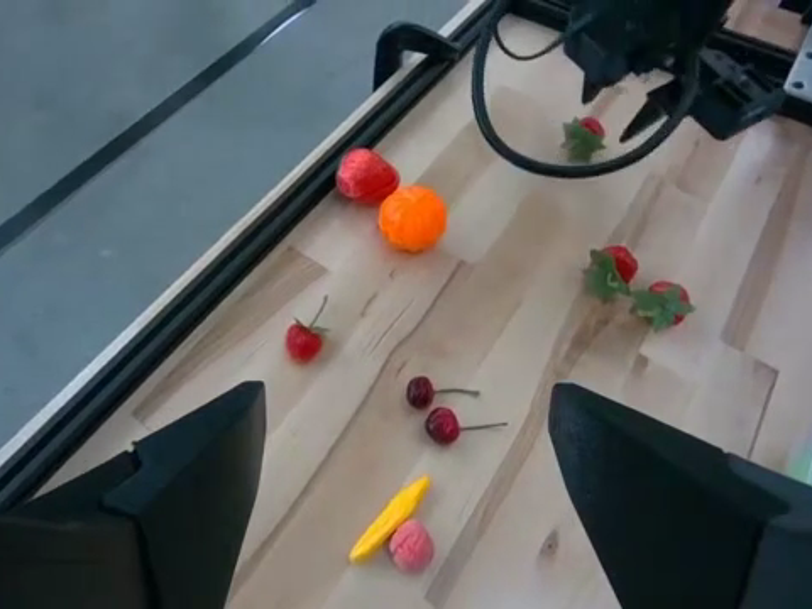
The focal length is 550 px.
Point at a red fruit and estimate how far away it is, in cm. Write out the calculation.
Pixel: (367, 178)
Endpoints: (340, 164), (393, 190)
Size in the image = sqrt((393 - 340)^2 + (190 - 164)^2) = 59 px
Real size: about 4.7 cm
Distance from the camera = focal length * real size / size in the image = 550 * 4.7 / 59 = 43.8 cm
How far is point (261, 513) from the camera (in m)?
0.34
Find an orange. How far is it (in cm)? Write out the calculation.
Pixel: (413, 208)
Endpoints: (379, 218), (445, 218)
Size in the image = 445 - 379 = 66 px
Real size: about 5.1 cm
Distance from the camera = focal length * real size / size in the image = 550 * 5.1 / 66 = 42.5 cm
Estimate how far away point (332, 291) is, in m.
0.42
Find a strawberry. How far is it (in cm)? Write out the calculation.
Pixel: (662, 305)
Endpoints: (641, 316), (688, 292)
Size in the image = sqrt((688 - 641)^2 + (316 - 292)^2) = 53 px
Real size: about 3.6 cm
Distance from the camera = focal length * real size / size in the image = 550 * 3.6 / 53 = 37.4 cm
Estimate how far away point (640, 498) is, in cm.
7.7
